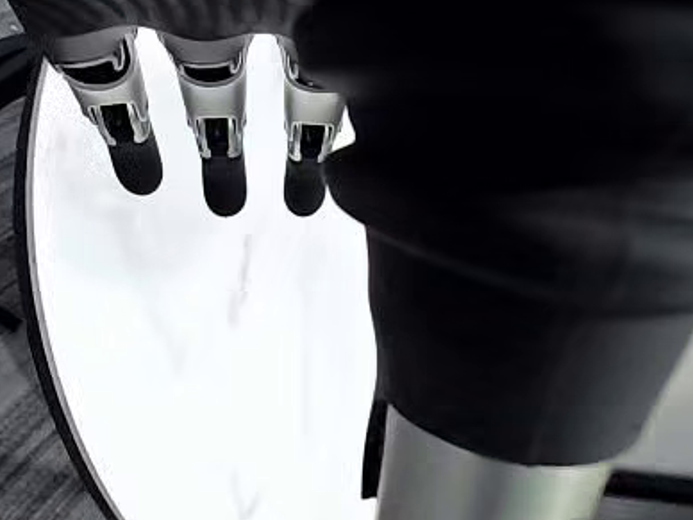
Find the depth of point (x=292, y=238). 0.504 m
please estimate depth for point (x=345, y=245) 0.578 m
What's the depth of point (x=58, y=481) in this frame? 0.683 m
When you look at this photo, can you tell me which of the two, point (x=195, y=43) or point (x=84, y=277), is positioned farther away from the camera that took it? point (x=84, y=277)
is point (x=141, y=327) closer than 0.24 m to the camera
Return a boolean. false
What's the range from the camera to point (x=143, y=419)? 0.350 m
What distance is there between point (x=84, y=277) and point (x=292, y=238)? 0.211 m
